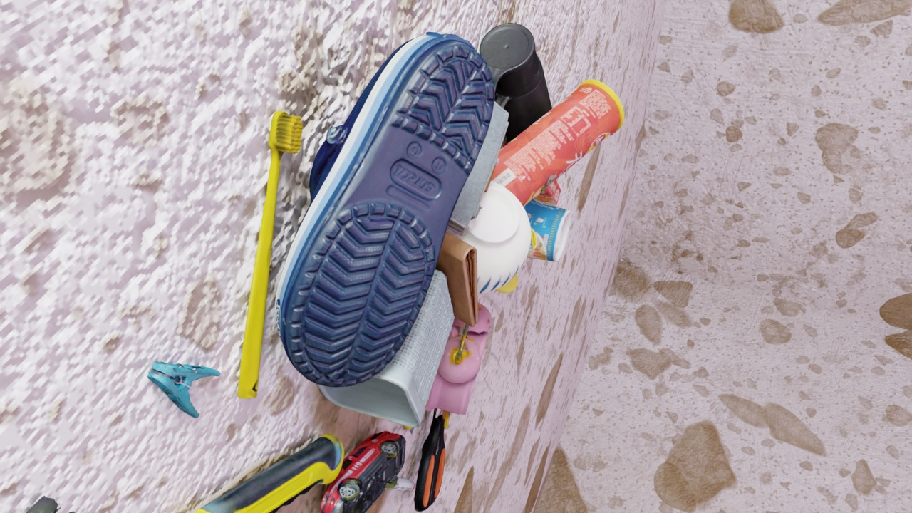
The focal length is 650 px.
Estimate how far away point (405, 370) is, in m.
0.506
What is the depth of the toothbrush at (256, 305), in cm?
42.0
